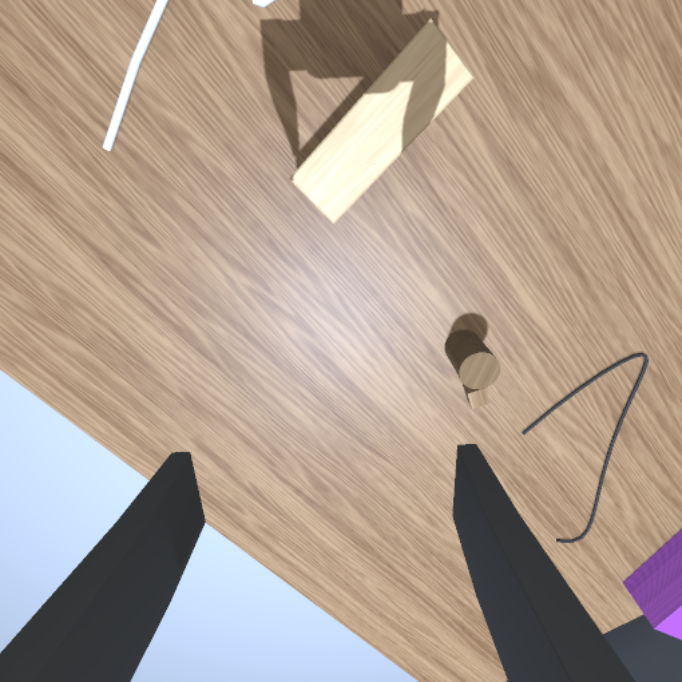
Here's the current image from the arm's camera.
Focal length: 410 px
The cube at column 476, row 396 is more remote from the camera than the cylinder at column 471, row 359 by 56 mm.
The spot at column 567, row 137 is more remote from the camera than the block at column 383, row 122 by 46 mm.
From the camera's viewpoint, the closer of the spot at column 381, row 100 and the spot at column 80, row 225 is the spot at column 381, row 100.
The z-distance from the camera to the spot at column 482, row 272 is 374 mm.
From the block at column 383, row 122 to the cylinder at column 471, row 359 it is 195 mm.
The cube at column 476, row 396 and the spot at column 381, row 100 sit about 271 mm from each other.
Seen from the camera, of the spot at column 445, row 80 and the spot at column 305, row 276 the further one is the spot at column 305, row 276.
The spot at column 681, row 47 has a depth from the camera of 308 mm.
